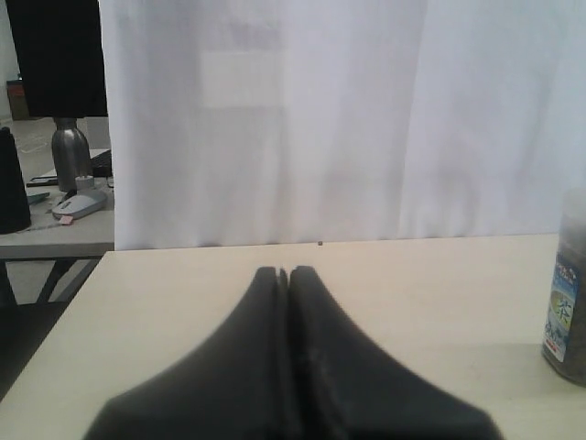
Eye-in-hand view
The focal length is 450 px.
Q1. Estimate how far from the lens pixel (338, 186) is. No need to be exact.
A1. approximately 71 cm

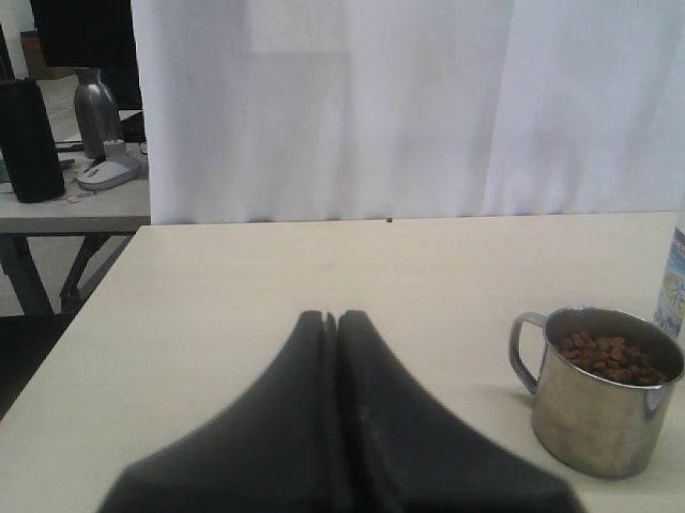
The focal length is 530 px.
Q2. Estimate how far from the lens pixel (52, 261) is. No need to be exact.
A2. approximately 130 cm

